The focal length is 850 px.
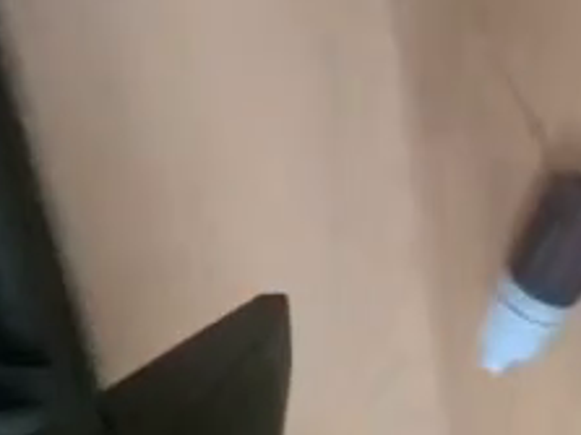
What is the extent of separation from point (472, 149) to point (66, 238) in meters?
0.11

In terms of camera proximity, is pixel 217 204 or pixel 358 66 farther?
pixel 217 204

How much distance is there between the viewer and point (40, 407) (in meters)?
0.24

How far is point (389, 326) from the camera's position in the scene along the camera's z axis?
213mm

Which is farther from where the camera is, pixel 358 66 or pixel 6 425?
pixel 6 425

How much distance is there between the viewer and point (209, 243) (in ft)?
0.72

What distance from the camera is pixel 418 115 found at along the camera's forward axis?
0.612ft

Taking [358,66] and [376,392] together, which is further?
[376,392]

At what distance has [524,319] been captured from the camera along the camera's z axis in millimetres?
194

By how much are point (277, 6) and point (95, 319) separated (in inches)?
4.10

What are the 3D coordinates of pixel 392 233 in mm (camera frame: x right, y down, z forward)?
(25, 4, 201)

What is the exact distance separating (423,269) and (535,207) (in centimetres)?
3.2

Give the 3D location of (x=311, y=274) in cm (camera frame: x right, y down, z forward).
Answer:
(0.6, 1.4, 21.3)

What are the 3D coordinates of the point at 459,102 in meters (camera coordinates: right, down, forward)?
(0.038, -0.025, 0.182)

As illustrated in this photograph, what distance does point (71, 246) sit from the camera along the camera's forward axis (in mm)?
232

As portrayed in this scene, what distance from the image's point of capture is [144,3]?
0.20 m

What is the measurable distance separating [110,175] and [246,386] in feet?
0.46

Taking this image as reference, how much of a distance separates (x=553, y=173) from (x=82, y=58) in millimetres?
113

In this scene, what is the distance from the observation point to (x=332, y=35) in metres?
0.18

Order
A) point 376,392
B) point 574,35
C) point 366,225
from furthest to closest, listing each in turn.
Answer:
point 376,392 > point 366,225 > point 574,35

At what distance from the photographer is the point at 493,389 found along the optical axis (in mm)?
212

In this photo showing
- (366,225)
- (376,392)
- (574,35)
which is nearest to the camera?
(574,35)

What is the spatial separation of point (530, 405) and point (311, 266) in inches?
2.59
